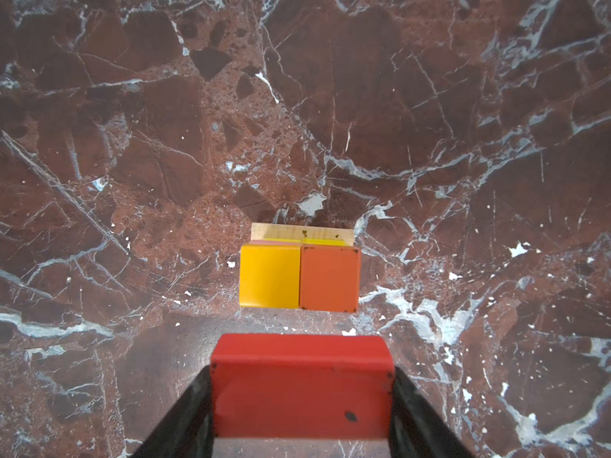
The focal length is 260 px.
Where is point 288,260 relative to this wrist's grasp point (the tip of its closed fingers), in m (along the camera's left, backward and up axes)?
(0.005, -0.034, 0.037)

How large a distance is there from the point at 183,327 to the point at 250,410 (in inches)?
5.81

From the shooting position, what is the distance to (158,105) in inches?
7.97

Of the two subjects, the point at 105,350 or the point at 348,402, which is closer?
the point at 348,402

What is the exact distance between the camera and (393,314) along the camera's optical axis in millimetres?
203

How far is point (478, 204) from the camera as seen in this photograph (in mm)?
198

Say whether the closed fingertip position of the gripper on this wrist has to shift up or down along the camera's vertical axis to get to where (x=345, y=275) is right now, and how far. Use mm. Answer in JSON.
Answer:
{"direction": "up", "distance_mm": 30}

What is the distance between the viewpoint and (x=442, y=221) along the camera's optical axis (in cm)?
20.0

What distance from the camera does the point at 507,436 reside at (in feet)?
0.67

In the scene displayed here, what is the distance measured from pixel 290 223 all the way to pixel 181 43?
0.516 feet

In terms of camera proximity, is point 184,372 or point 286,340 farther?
point 184,372

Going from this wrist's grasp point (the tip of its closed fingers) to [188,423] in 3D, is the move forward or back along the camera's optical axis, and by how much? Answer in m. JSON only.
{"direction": "back", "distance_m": 0.023}

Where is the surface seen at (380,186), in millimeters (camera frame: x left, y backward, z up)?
(-57, -200, 31)

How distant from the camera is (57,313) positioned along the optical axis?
0.21m

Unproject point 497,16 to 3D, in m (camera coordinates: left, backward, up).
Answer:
(-0.140, -0.194, 0.145)

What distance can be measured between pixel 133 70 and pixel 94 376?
23.8 centimetres

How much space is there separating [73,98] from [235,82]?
134 millimetres

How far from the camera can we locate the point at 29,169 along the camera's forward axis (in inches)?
8.16

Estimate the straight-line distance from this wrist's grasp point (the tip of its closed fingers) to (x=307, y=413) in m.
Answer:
0.01

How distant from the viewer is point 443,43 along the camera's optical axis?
0.641 ft

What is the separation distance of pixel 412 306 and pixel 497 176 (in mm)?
111

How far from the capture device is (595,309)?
199 mm

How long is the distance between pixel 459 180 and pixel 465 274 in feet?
0.22

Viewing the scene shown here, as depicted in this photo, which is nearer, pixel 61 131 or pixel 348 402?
pixel 348 402

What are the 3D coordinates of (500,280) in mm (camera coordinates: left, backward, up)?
(-147, -200, -37)
